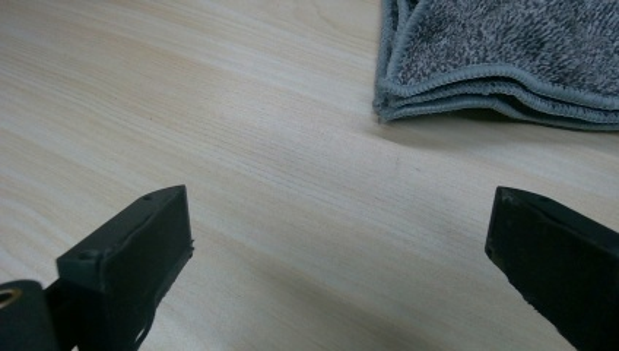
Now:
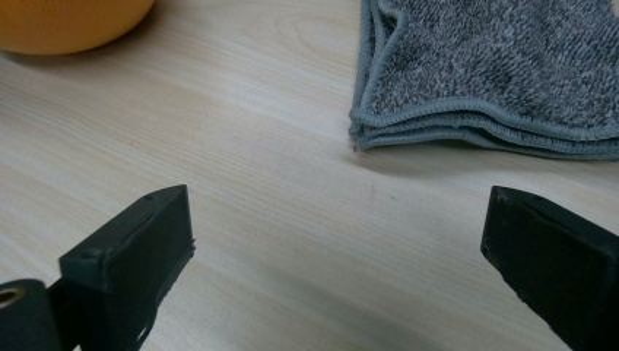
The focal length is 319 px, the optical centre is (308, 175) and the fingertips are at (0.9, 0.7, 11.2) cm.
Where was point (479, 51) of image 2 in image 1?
[510, 18]
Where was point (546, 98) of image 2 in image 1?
[580, 65]
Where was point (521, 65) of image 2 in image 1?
[554, 31]
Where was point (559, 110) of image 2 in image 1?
[593, 77]
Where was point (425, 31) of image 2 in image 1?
[450, 2]
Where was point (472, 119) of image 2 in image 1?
[503, 86]
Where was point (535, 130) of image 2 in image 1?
[566, 99]
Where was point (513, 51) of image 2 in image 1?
[545, 17]
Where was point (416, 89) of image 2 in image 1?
[444, 58]
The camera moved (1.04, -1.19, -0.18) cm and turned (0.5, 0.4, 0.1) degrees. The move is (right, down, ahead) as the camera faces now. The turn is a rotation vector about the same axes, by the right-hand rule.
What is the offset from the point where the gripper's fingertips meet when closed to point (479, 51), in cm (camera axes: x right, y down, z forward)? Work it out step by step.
Same point in image 1: (510, 18)
Lens distortion: small
With the camera's turn undone = (510, 18) rotated by (-0.5, -0.4, -0.1) degrees = (506, 22)
Parallax in y = 22 - 51 = -29 px
Pixels from centre = 22 - 175 = -153 px
Depth = (focal length * move down - pixels from centre * move ahead) / parallax = (319 * (-1.19) - (-153) * (-0.18)) / (-29) = (-379.61 - 27.54) / (-29) = -407.15 / (-29) = 14.0 cm
Right of the camera = (x - centre x) * depth / focal length = (479 - 308) * 14.0 / 319 = 7.5 cm
Down from the camera = (y - centre y) * depth / focal length = (51 - 175) * 14.0 / 319 = -5.4 cm
From the fingertips = (right, down, depth) - fingertips = (7.5, -5.4, 14.0) - (0.9, 0.7, 11.2) = (6.6, -6.1, 2.8) cm
Between the fingers? no
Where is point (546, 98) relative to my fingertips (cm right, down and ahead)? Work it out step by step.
Same point in image 1: (580, 65)
Lens distortion: small
With the camera's turn undone = (580, 65) rotated by (-0.5, -0.4, -0.1) degrees = (575, 68)
Parallax in y = 68 - 98 = -30 px
Pixels from centre = 68 - 175 = -107 px
Depth = (focal length * move down - pixels from centre * move ahead) / parallax = (319 * (-1.19) - (-107) * (-0.18)) / (-30) = (-379.61 - 19.26) / (-30) = -398.87 / (-30) = 13.3 cm
Right of the camera = (x - centre x) * depth / focal length = (546 - 308) * 13.3 / 319 = 9.9 cm
Down from the camera = (y - centre y) * depth / focal length = (98 - 175) * 13.3 / 319 = -3.2 cm
From the fingertips = (right, down, depth) - fingertips = (9.9, -3.2, 13.3) - (0.9, 0.7, 11.2) = (9.0, -3.9, 2.1) cm
Between the fingers? no
